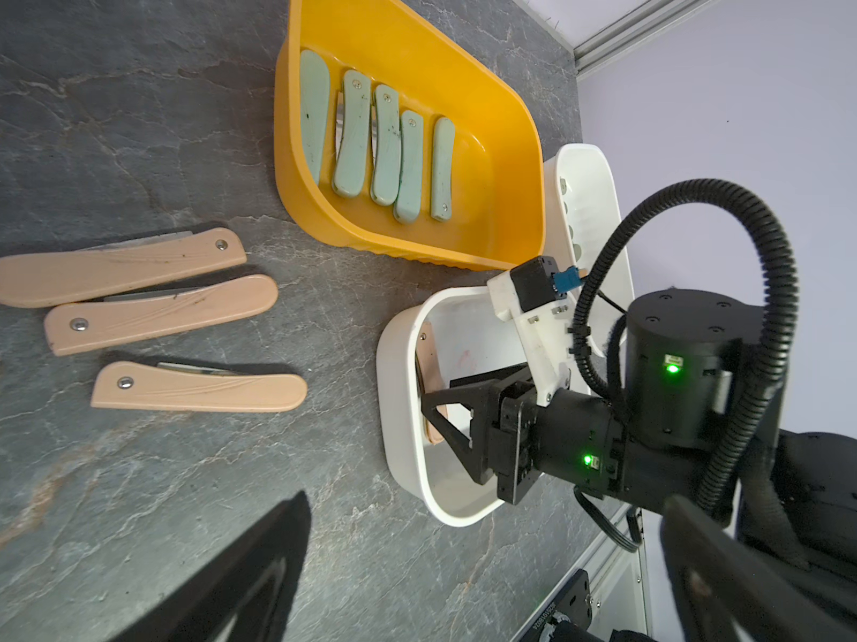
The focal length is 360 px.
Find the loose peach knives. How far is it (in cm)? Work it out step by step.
Position in the image: (178, 386)
Endpoints: (198, 411), (200, 372)
Apparent size = √((200 - 198)² + (411 - 372)²) = 39 px
Physical size ≈ 2.1 cm
Distance = focal length · physical size / apparent size = 360 · 2.1 / 39 = 19.4 cm
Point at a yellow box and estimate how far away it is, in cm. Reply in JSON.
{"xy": [500, 167], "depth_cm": 39.2}
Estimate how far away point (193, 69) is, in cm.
21.8
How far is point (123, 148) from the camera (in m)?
0.193
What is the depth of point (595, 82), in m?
0.643
